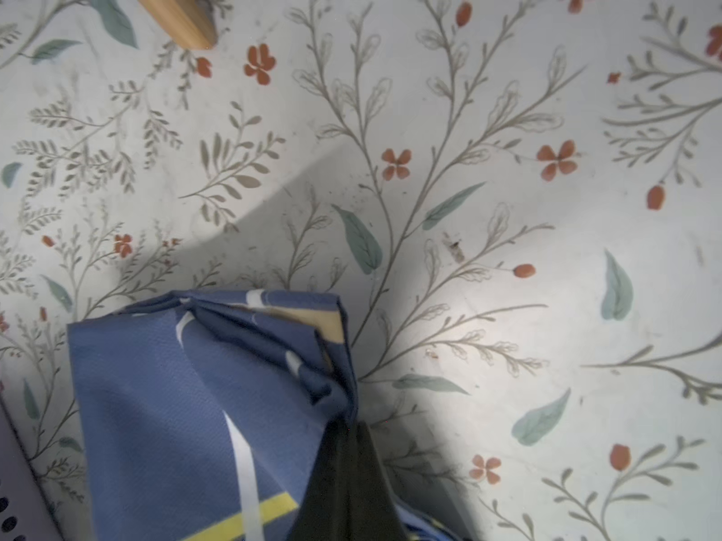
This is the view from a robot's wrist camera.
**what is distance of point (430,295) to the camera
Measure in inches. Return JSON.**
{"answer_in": 5.6}

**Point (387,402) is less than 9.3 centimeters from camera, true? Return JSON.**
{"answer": false}

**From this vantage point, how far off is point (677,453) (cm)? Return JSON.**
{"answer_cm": 12.9}

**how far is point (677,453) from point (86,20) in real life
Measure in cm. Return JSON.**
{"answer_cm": 34.5}

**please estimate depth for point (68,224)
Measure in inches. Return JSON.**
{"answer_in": 7.4}

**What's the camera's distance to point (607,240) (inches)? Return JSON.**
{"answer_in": 4.8}

